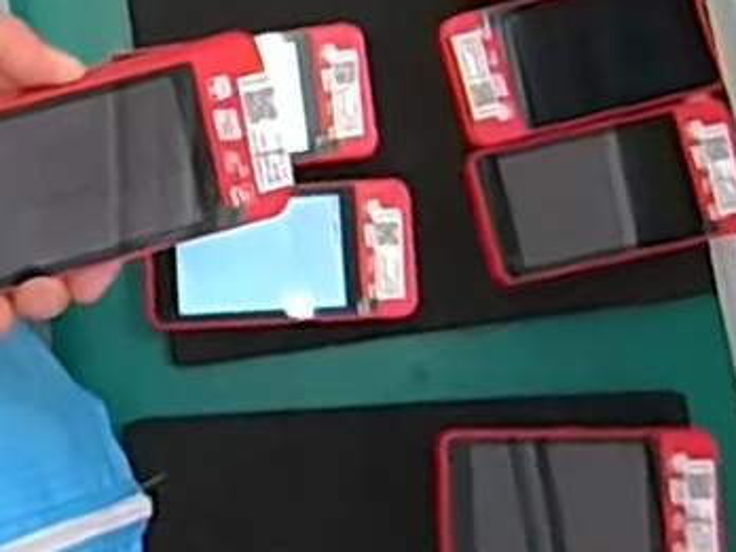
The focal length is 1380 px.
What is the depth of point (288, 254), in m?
0.61
